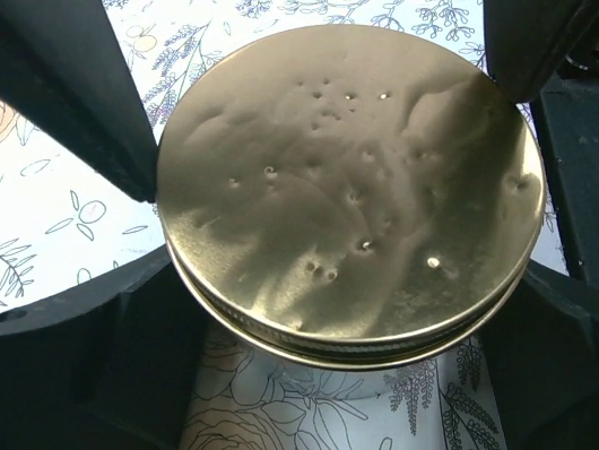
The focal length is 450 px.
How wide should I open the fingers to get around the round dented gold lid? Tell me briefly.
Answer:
The width of the round dented gold lid is 78 mm.
